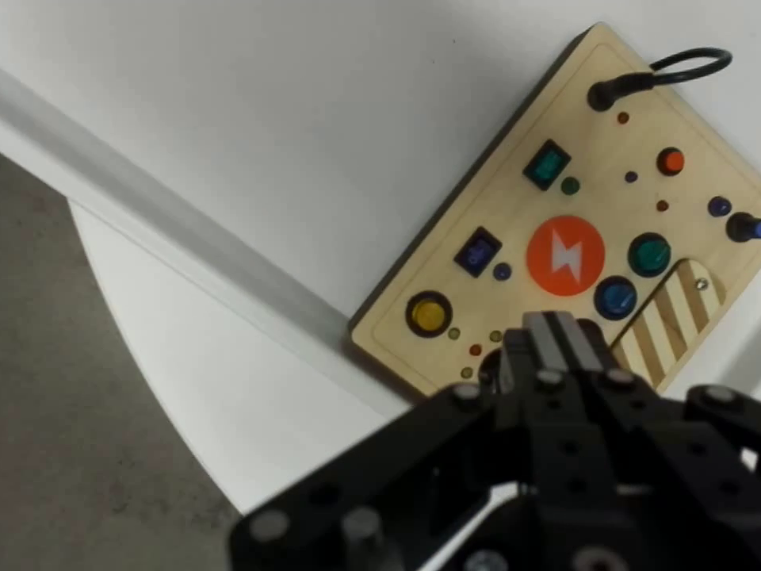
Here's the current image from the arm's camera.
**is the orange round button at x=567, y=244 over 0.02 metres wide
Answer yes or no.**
yes

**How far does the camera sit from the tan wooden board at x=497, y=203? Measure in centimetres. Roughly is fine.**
28

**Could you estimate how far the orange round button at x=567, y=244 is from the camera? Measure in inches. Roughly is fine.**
11

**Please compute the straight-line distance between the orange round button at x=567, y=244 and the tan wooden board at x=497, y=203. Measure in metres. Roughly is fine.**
0.04

